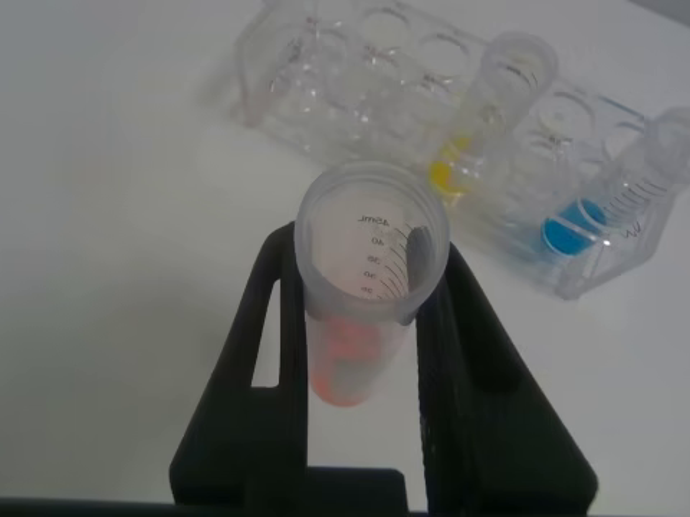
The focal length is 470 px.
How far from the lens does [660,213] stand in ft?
1.046

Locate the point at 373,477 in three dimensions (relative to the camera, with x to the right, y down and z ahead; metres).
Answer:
(0.004, 0.030, 0.065)

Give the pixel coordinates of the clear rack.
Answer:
(337,99)

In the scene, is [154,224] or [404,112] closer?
[154,224]

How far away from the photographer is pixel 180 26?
0.338 metres

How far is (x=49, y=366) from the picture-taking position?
25.4 centimetres

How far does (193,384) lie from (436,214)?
206mm

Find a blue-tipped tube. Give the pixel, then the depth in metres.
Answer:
(640, 183), 0.198 metres

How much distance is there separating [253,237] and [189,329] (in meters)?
0.068

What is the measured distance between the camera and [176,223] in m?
0.288

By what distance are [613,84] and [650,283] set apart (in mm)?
153

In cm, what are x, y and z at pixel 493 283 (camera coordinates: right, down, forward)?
(9.1, 1.6, 29.2)

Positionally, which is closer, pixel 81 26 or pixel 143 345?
pixel 143 345

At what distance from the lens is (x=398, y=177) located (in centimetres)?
10.2

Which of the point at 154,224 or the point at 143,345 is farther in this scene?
the point at 154,224

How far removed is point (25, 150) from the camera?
297 millimetres

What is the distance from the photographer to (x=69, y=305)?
266mm

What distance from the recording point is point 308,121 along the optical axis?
31.6 cm

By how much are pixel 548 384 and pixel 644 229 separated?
0.414 ft
